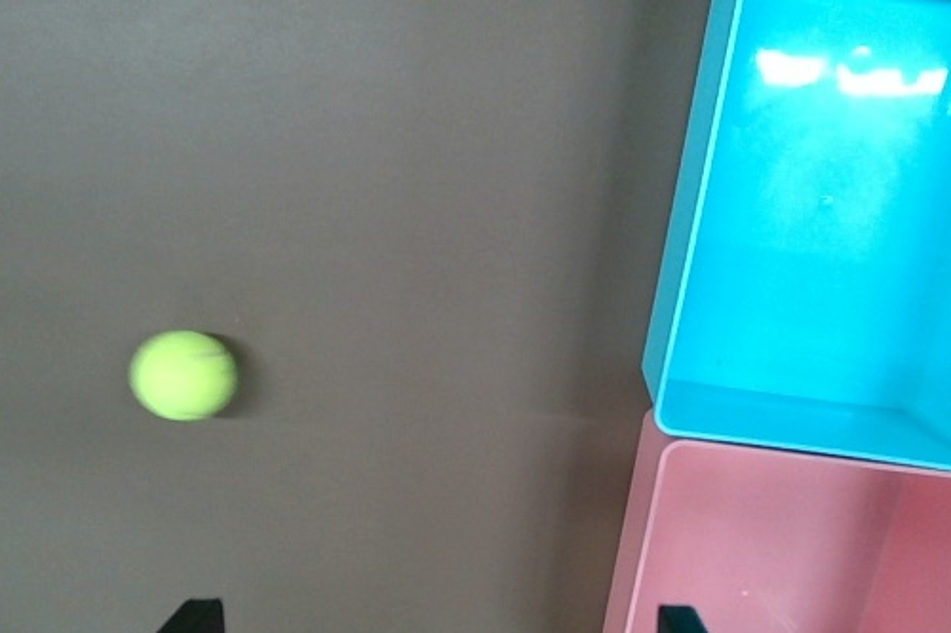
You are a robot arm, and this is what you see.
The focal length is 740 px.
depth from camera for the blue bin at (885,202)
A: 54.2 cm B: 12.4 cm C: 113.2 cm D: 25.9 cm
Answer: A
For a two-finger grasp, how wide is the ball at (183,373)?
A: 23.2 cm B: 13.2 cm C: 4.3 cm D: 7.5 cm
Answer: D
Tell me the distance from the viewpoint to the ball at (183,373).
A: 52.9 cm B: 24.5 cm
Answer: A
